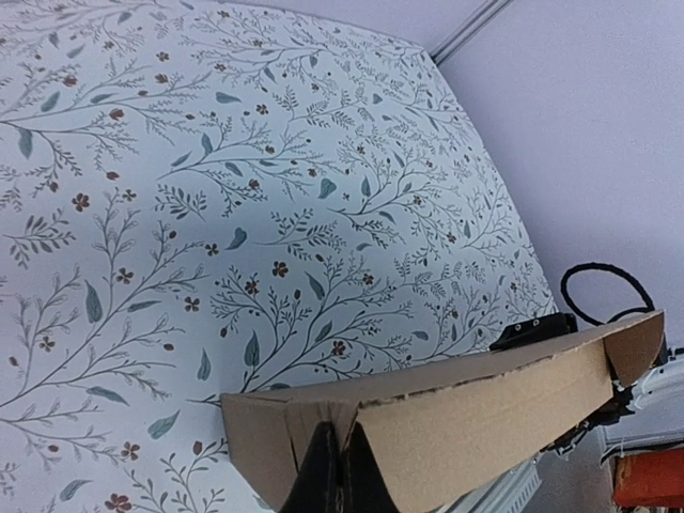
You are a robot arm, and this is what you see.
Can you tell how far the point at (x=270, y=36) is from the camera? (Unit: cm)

approx. 47.3 cm

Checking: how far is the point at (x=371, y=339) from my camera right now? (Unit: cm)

approx. 37.4 cm

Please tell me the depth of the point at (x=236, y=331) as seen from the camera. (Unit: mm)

approx. 302 mm

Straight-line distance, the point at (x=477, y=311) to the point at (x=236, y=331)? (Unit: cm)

approx. 34.0 cm

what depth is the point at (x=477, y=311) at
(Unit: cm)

approx. 48.7 cm

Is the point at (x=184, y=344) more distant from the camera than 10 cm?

yep

